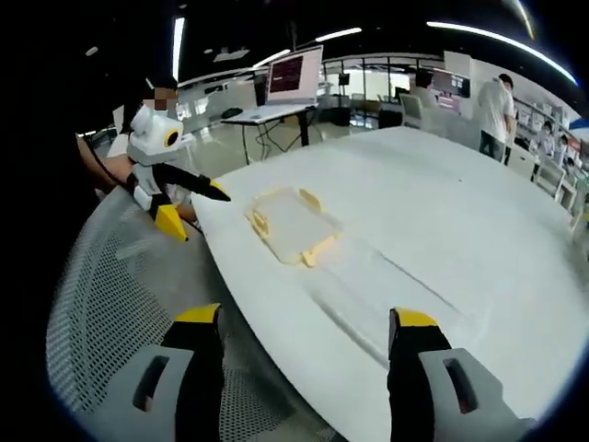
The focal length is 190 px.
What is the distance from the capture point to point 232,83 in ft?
13.08

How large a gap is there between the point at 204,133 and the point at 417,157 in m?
4.85

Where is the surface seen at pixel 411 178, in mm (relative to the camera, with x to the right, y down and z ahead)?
(276, -116, 427)

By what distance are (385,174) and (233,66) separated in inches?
224.72

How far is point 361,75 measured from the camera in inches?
148.45

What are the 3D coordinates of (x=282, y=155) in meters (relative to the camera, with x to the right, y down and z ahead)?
(-0.067, -0.233, 0.627)

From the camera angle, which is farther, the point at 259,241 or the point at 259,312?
the point at 259,241

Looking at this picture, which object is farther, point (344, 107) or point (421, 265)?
point (344, 107)

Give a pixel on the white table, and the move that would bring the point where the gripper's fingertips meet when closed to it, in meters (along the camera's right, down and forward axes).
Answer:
(442, 194), offset (0.311, -0.123, 0.234)

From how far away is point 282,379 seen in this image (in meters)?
0.15

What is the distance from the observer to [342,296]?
212 mm

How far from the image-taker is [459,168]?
0.48 m

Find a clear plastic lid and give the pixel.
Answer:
[290,225]

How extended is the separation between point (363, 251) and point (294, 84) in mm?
707

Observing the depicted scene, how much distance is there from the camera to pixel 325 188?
0.41m

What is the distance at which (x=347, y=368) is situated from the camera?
0.15m

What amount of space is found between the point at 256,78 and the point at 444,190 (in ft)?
18.25

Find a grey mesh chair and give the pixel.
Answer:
[109,276]

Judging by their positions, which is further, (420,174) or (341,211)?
(420,174)

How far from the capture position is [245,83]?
4072 millimetres
